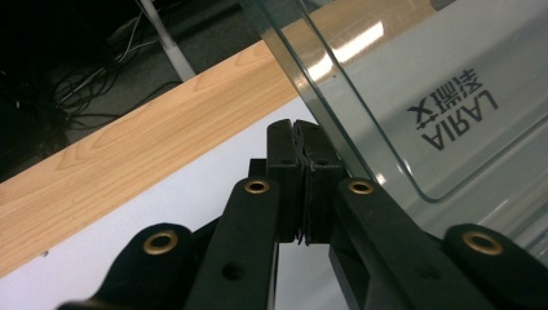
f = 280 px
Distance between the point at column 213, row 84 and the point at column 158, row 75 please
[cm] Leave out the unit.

124.5

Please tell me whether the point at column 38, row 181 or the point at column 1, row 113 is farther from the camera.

point at column 1, row 113

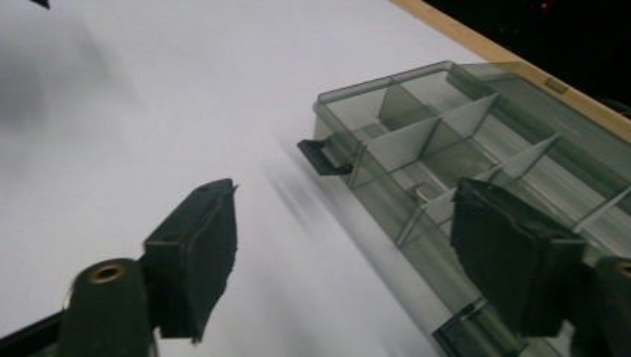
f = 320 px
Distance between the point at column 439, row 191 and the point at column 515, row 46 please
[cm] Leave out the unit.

174.1

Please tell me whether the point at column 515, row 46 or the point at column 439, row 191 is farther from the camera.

point at column 515, row 46

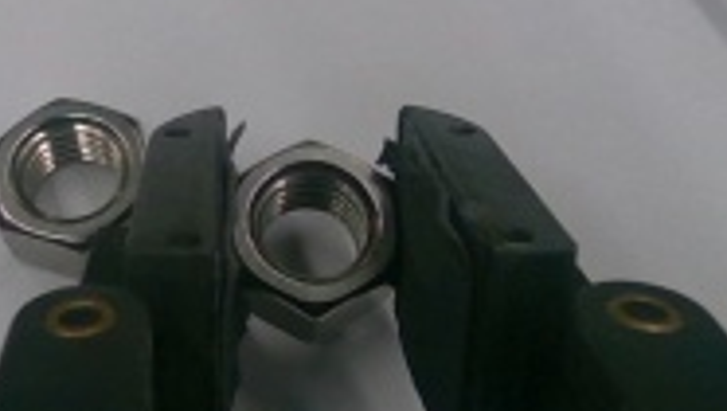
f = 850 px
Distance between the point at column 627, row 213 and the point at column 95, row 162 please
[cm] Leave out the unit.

7.8

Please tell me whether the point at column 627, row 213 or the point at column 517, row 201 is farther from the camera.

point at column 627, row 213

